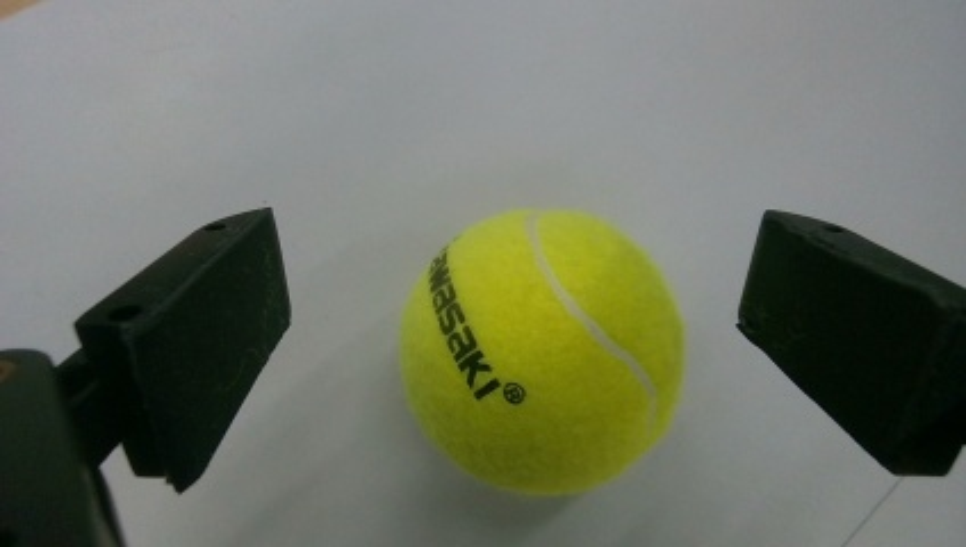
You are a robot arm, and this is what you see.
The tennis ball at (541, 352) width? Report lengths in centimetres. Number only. 5.8
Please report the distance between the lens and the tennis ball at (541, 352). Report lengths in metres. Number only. 0.088
